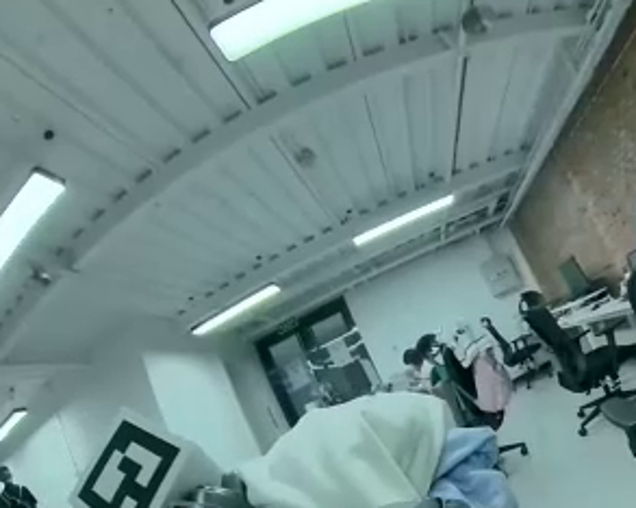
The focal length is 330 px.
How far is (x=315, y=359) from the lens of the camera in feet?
14.547

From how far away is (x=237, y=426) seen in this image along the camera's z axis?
13.849 ft

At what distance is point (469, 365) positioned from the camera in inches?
73.58

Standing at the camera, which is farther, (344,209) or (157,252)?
(344,209)

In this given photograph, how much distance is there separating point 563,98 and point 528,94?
1.146 ft

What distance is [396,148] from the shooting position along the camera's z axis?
303.3 cm

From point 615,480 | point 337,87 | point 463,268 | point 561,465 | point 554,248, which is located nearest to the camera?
point 615,480

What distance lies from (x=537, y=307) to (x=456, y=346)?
612 mm

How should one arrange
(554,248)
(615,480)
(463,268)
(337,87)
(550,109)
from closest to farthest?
1. (615,480)
2. (337,87)
3. (550,109)
4. (554,248)
5. (463,268)

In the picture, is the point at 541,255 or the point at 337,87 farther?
the point at 541,255

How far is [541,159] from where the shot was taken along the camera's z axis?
10.114 feet

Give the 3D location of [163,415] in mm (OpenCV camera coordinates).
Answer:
(-1722, 1554, 3308)

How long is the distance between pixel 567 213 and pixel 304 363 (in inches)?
150.54

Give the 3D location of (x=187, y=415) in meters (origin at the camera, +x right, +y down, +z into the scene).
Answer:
(-1.587, 1.709, 3.604)

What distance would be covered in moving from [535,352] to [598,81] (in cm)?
323.8

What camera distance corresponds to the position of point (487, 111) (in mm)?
2809

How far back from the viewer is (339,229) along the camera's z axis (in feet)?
13.101

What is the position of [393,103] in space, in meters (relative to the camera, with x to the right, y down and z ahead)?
(0.512, -1.181, 2.533)

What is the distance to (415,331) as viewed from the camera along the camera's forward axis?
402.4 cm

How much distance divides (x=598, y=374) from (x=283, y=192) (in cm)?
292.3

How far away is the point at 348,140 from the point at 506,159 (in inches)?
80.99

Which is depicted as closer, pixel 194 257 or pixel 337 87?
pixel 337 87

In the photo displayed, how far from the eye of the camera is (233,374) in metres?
4.830
